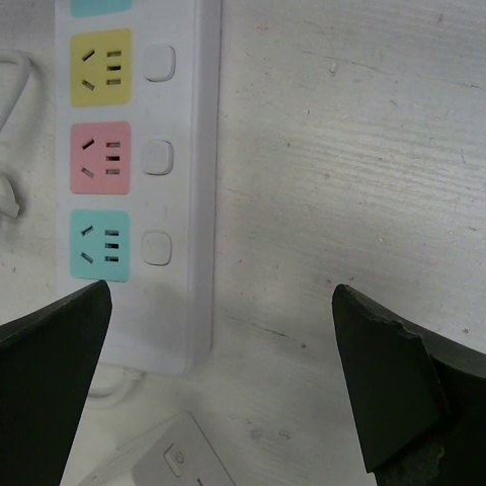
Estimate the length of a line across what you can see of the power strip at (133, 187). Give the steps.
Real size: about 8.0 cm
Opposite edges: (57, 187), (215, 187)
Size in pixels = 215 - 57 = 158 px
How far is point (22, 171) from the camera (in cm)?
24.2
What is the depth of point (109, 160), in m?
0.188
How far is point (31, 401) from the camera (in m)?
0.095
